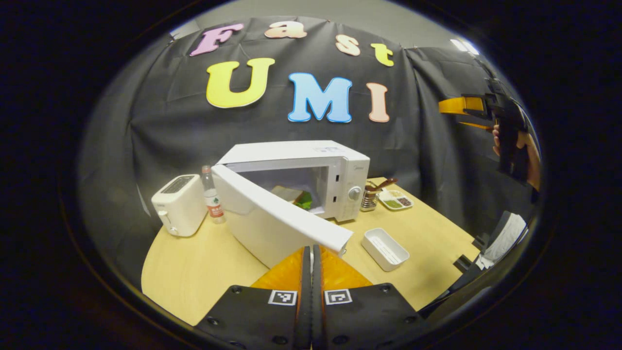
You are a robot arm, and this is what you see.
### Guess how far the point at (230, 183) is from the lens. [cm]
Depth: 23.9 centimeters.

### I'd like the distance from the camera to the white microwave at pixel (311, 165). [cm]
Its depth is about 42.8 centimeters.

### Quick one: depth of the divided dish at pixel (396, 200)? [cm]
It's roughly 67.1 centimeters from the lens.

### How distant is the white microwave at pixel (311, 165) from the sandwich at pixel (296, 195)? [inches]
About 6.9 inches.

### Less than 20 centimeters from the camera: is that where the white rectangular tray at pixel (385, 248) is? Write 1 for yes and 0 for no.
0

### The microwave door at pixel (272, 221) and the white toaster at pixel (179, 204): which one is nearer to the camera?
I'd say the microwave door.

